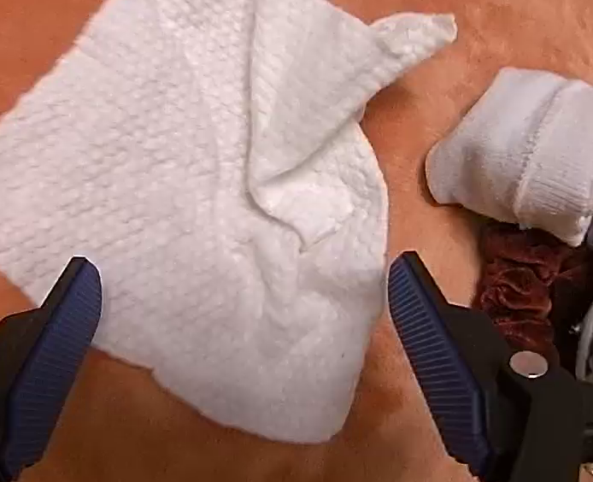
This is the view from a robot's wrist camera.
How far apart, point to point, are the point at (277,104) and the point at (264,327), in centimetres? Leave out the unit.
6
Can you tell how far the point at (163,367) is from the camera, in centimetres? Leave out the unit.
13
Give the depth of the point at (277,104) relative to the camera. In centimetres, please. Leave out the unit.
14
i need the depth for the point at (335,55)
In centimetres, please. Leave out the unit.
13
